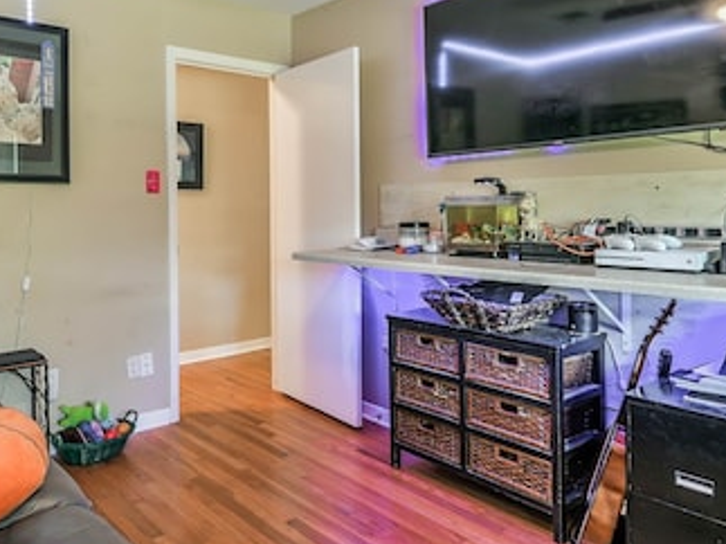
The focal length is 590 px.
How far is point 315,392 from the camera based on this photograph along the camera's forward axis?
3613mm

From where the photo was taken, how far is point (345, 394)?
342 cm

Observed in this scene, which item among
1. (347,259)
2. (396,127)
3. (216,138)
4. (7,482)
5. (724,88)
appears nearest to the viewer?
(7,482)

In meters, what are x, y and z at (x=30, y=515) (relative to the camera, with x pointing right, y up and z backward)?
(-0.86, -0.62, -1.47)

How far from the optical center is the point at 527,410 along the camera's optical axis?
245cm

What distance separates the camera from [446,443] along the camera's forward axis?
2715 mm

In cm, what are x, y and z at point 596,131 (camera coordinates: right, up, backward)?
(90, 58, -254)

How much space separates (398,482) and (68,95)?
2.41 m

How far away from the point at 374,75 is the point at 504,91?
905 mm

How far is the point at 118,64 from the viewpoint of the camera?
115 inches

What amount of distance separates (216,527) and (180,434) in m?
0.96

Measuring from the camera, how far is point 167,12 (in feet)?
10.2

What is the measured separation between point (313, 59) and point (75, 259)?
194cm

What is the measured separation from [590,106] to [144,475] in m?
2.48

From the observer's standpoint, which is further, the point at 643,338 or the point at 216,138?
the point at 216,138

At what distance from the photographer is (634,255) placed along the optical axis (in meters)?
2.16

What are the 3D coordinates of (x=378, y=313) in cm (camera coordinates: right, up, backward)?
(5, -22, -352)

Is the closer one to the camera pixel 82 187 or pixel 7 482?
pixel 7 482

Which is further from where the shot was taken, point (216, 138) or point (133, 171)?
point (216, 138)

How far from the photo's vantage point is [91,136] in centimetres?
285

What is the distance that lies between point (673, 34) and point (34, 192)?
2.78 m

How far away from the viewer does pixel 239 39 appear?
138 inches

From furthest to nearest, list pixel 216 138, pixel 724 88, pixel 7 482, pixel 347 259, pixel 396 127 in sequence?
pixel 216 138
pixel 396 127
pixel 347 259
pixel 724 88
pixel 7 482
